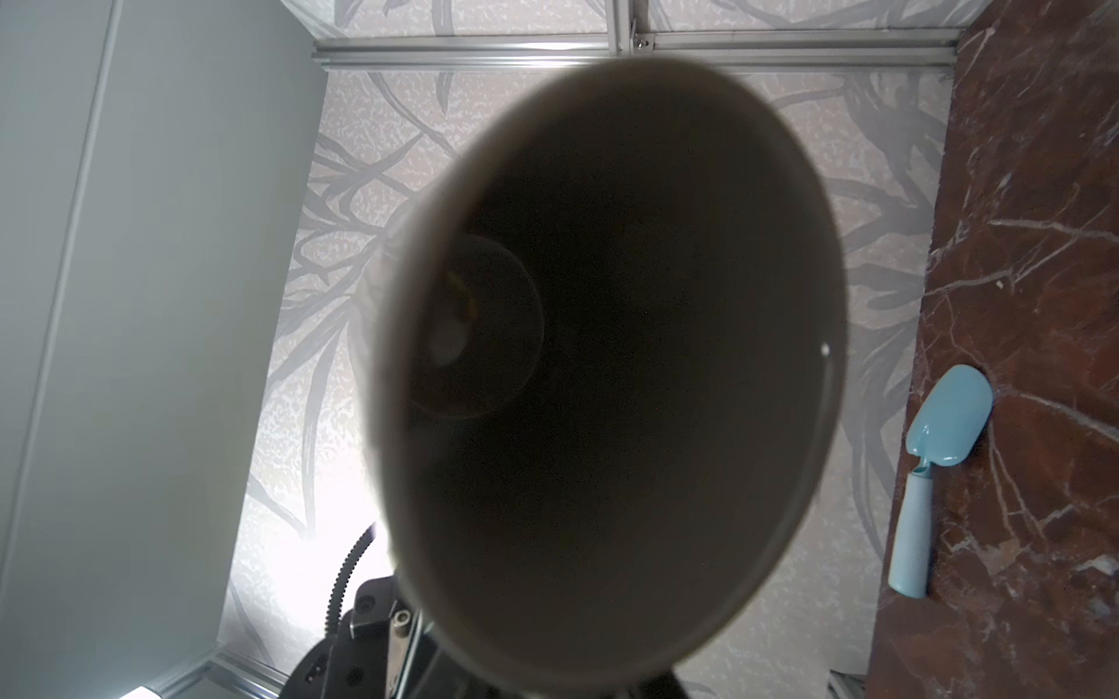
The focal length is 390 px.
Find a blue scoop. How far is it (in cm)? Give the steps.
Pixel: (950, 420)
Edges: (890, 586), (968, 366)
Size in the image = sqrt((968 - 890)^2 + (586 - 366)^2) = 233 px
True size: about 20.3 cm
Depth = focal length * true size / size in the image = 390 * 20.3 / 233 = 34.0 cm
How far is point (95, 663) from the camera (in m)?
0.545
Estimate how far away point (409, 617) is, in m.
0.157
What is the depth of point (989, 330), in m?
0.338
